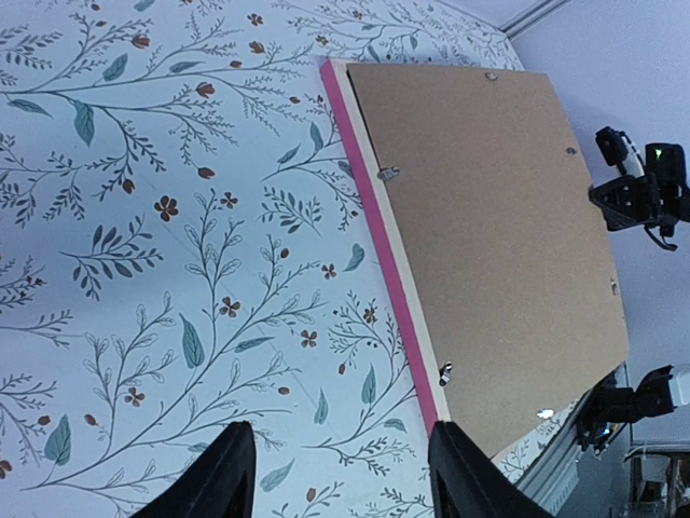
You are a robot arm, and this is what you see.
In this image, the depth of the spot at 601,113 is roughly 58.1 centimetres.
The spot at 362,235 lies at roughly 30.8 centimetres from the camera.
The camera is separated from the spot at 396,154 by 31.8 centimetres.
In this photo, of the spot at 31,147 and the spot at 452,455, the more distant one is the spot at 31,147.
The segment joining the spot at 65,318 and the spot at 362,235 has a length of 23.3 centimetres.
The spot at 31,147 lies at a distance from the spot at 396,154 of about 29.3 centimetres.
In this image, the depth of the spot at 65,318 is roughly 17.6 centimetres.
